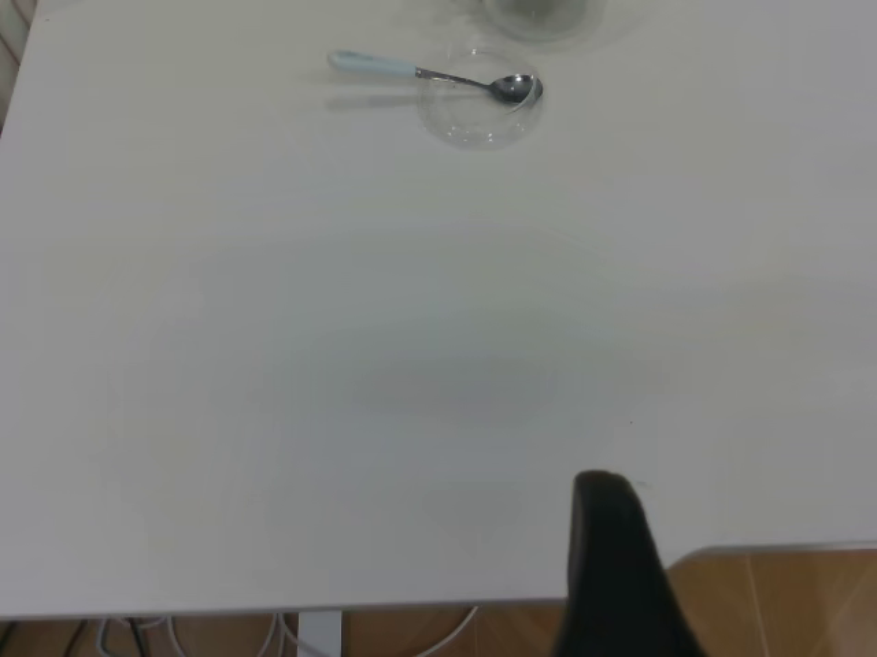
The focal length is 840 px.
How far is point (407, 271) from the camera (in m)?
0.529
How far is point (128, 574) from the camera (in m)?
0.451
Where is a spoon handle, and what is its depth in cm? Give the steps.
Location: (354, 62)
Edge pixels: (327, 57), (415, 73)
Size in pixels = √((415 − 327)² + (73 − 57)²) = 89 px
Real size ≈ 6.2 cm
Distance = focal length × real size ÷ size in pixels = 840 × 6.2 ÷ 89 = 58.5 cm
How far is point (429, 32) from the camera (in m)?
0.618
